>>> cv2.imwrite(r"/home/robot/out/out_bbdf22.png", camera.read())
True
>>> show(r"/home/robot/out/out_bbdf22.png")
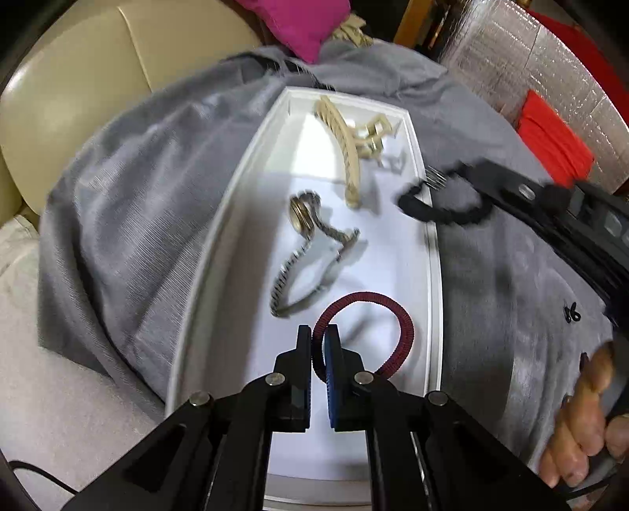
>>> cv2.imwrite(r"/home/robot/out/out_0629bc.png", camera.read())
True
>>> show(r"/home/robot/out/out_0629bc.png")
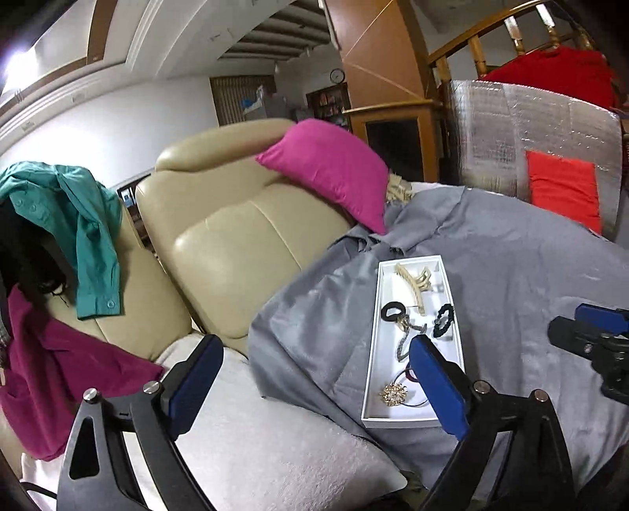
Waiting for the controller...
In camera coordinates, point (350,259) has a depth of 25 in.
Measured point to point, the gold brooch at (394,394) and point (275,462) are 7 in apart.
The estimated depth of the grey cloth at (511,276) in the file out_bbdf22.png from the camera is 8 in.
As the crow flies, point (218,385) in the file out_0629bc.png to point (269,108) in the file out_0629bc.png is 175 in.
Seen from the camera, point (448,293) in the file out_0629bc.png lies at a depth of 15 in.
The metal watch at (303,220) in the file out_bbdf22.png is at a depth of 6 in.
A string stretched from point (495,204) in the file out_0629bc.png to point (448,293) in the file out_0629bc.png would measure 21 in.
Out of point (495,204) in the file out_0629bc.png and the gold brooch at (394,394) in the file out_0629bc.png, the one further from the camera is point (495,204) in the file out_0629bc.png.
